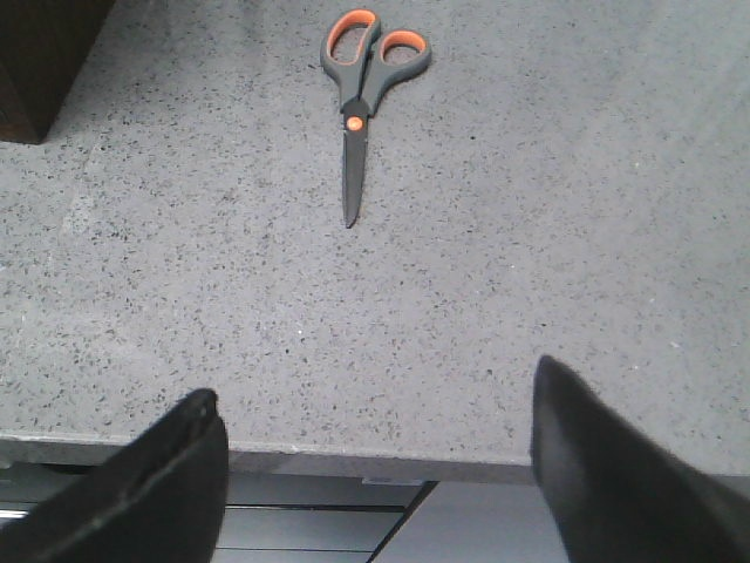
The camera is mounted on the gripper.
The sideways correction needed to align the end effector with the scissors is 1.1 cm to the left.
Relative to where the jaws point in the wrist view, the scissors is 5.2 cm up.
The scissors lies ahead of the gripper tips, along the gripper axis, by 32.6 cm.
